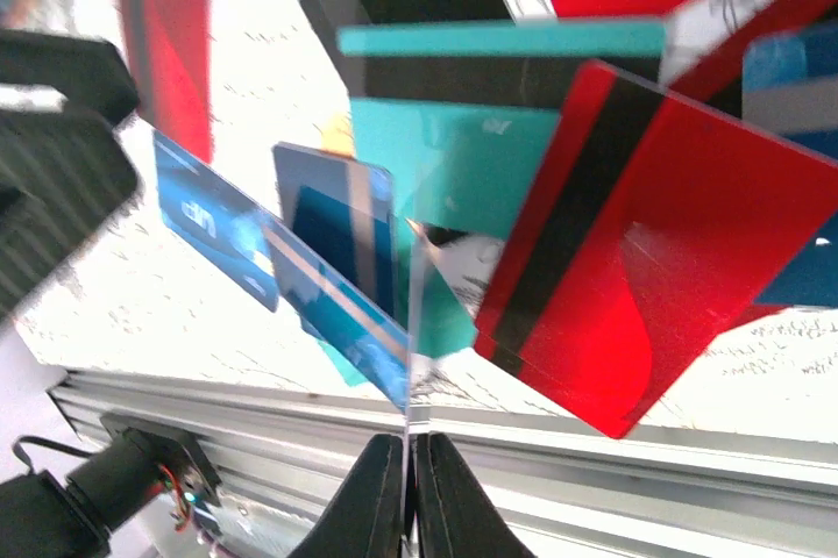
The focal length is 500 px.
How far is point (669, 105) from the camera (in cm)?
10.0
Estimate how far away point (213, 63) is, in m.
0.18
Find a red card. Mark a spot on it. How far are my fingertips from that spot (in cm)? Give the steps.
Where the fingertips would meet: at (417, 461), depth ≈ 9.5 cm
Red card: at (681, 202), depth ≈ 10.7 cm
Forward = object depth - fingertip depth = 10.7 - 9.5 = 1.2 cm
Right of the fingertips ≈ 5.7 cm
Down from the fingertips ≈ -5.1 cm
Distance = √(forward² + right² + down²) = √(1.2² + 5.7² + (-5.1)²) = 7.7 cm
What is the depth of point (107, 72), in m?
0.11
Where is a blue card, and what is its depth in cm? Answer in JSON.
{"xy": [821, 72], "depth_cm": 8.6}
